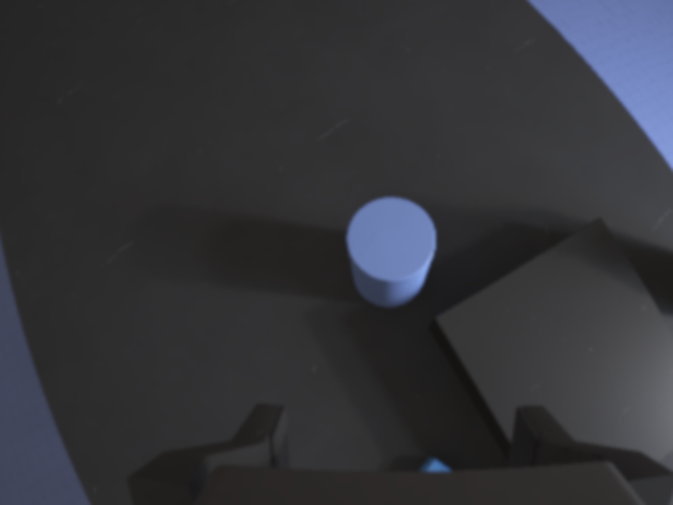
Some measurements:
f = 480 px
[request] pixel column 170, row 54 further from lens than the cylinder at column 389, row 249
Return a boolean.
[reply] True
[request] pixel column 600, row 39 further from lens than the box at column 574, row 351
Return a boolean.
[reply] True
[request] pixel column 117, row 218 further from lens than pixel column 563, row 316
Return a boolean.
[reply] True
